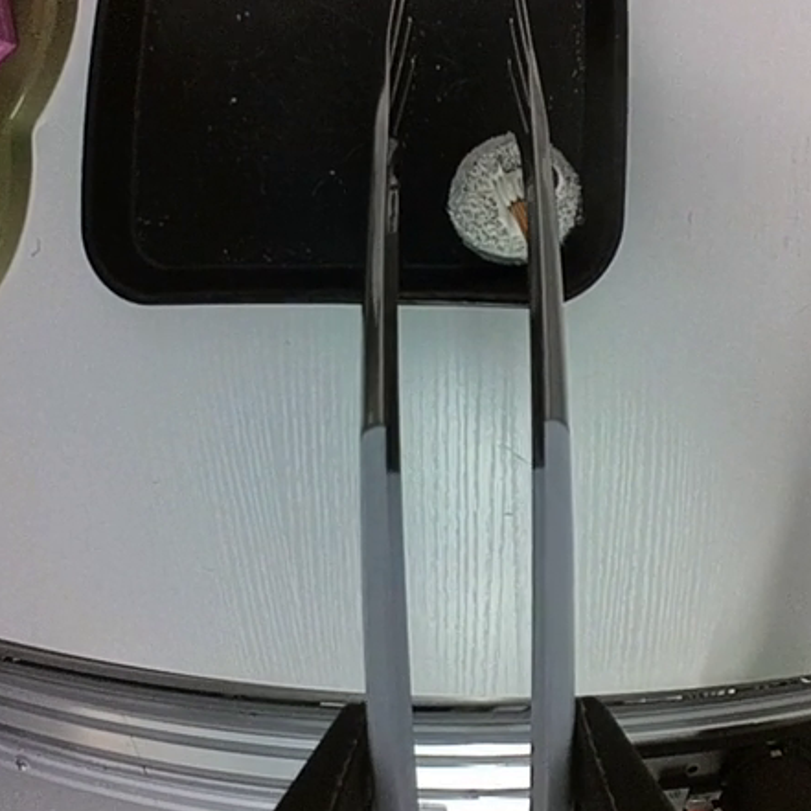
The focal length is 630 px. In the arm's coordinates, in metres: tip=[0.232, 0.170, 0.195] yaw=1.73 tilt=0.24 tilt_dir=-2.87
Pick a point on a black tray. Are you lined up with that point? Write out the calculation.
Black tray: at (236, 78)
Going straight down, the gripper lands at: (484, 429)
Offset right in the picture ~ -0.112 m
Offset up in the picture ~ 0.168 m
Picture right, in the arm's axes = (cos(yaw), sin(yaw)) = (cos(1.73), sin(1.73)) = (-0.159, 0.987)
Picture up, in the arm's axes = (-sin(yaw), cos(yaw)) = (-0.987, -0.159)
Move = offset right * picture right + offset up * picture up = -0.112 * (-0.159, 0.987) + 0.168 * (-0.987, -0.159) = (-0.148, -0.137) m
New position = tip + move = (0.232, 0.170) + (-0.148, -0.137) = (0.084, 0.033) m
Length of the move = sqrt((-0.148)**2 + (-0.137)**2) = 0.202 m
Lined up (within 0.02 m)? 0.202 >= 0.02, so no
